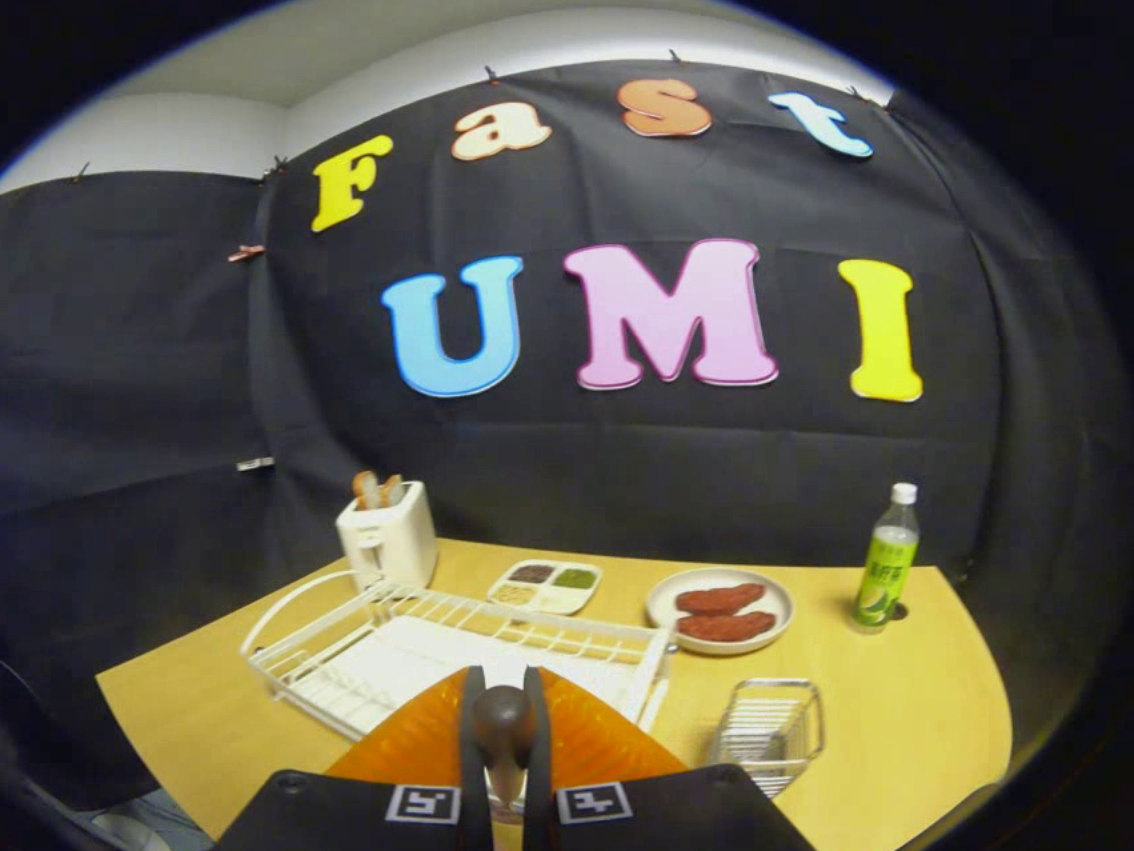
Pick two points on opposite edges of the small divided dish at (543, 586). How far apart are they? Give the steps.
Actual size ≈ 14.9 cm
Opposite edges: (496, 580), (592, 591)
Size in the image = √((592 - 496)² + (591 - 580)²) = 97 px
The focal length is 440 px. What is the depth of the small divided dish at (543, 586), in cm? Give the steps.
Distance from the camera = focal length × actual size / size in the image = 440 × 14.9 / 97 = 67.6 cm
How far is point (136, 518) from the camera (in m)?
0.683
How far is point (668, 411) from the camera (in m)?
0.696
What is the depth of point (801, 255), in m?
0.521
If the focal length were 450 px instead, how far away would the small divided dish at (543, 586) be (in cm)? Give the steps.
Distance from the camera = focal length × actual size / size in the image = 450 × 14.9 / 97 = 69.1 cm
